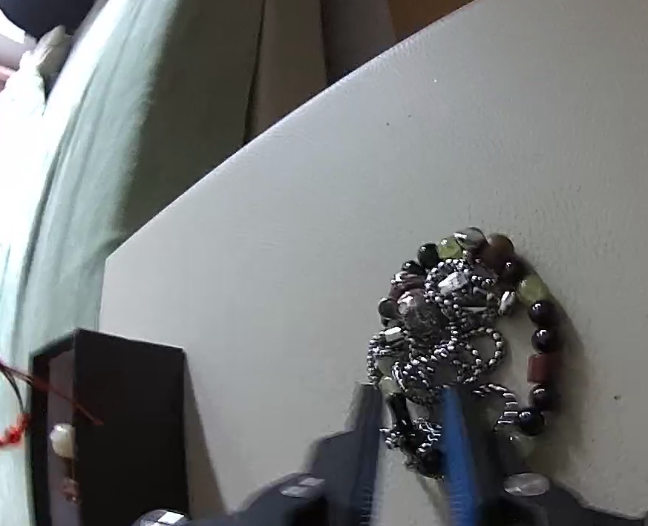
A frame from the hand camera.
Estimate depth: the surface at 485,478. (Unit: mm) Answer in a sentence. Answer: The depth of the surface at 485,478 is 76 mm.
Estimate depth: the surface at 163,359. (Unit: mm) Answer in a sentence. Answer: The depth of the surface at 163,359 is 218 mm.
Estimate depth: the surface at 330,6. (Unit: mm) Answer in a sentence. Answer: The depth of the surface at 330,6 is 1048 mm.
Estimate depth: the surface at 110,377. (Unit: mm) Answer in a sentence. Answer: The depth of the surface at 110,377 is 190 mm.
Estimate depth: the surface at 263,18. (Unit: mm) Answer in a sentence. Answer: The depth of the surface at 263,18 is 683 mm.
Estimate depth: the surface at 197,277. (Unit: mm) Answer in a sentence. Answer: The depth of the surface at 197,277 is 242 mm.
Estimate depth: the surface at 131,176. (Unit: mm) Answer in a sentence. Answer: The depth at the surface at 131,176 is 400 mm.
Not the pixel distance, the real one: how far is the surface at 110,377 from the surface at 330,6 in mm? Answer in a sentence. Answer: The segment joining the surface at 110,377 and the surface at 330,6 has a length of 1115 mm.
